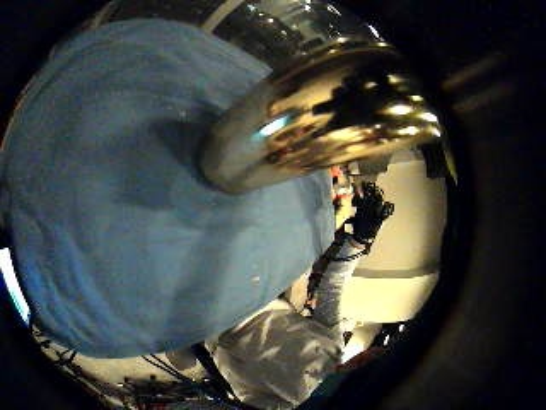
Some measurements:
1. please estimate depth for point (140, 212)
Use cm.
16.1 centimetres.
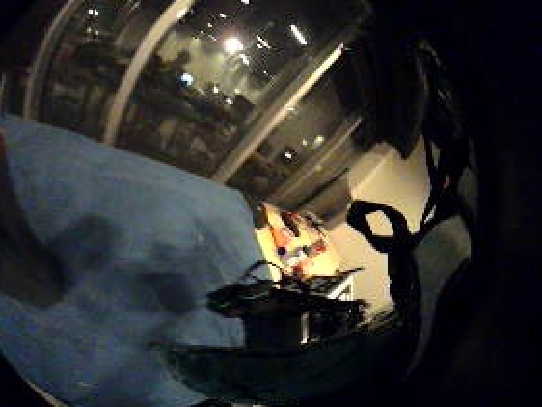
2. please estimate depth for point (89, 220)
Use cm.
13.9 centimetres.
